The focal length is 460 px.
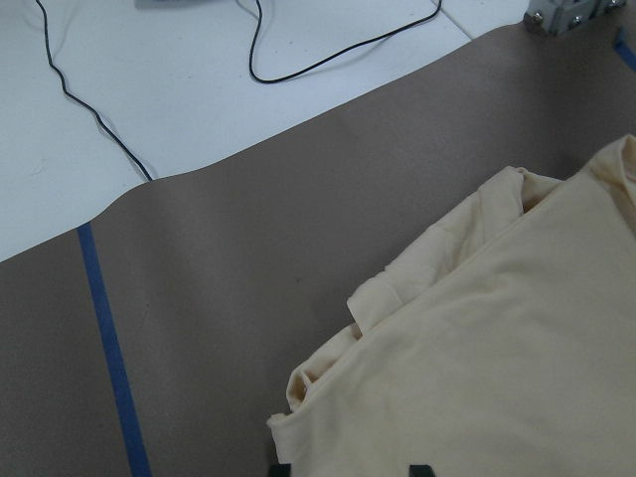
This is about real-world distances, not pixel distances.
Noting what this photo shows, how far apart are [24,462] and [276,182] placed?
22.4cm

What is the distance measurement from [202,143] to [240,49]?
0.478ft

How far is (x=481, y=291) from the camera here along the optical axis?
0.255 metres

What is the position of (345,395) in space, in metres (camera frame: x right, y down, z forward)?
(0.014, 0.078, 0.234)

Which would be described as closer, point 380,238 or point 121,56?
point 380,238

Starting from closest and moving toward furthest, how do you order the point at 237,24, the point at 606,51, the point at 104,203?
1. the point at 606,51
2. the point at 104,203
3. the point at 237,24

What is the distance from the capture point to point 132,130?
521 mm

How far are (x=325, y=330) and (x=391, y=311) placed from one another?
4.3cm

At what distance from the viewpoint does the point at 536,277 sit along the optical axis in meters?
0.261

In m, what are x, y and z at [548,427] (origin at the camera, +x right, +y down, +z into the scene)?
(0.113, 0.092, 0.227)

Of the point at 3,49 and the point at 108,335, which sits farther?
the point at 3,49

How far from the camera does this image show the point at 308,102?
1.639 feet

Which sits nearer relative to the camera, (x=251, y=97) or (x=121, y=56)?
(x=251, y=97)

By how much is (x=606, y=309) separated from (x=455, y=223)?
93mm

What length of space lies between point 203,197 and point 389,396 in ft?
0.602

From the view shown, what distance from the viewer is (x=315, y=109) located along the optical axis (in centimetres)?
49.4

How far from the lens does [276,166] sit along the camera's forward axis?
0.329 m

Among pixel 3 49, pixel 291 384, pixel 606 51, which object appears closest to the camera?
pixel 291 384

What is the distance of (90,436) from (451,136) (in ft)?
0.956

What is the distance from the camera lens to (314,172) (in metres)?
0.322

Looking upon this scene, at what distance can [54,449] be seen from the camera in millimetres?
258

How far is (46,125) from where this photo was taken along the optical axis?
0.547 m

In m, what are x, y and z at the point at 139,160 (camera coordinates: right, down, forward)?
(-0.192, -0.087, 0.497)
